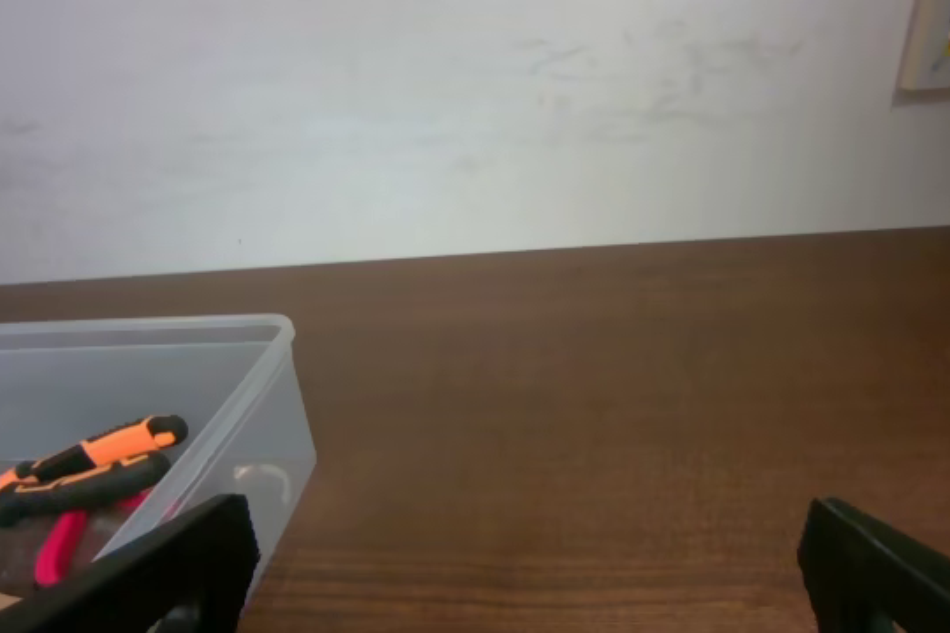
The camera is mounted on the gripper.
| fingertip distance (the container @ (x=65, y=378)) (millimeters) | 384 |
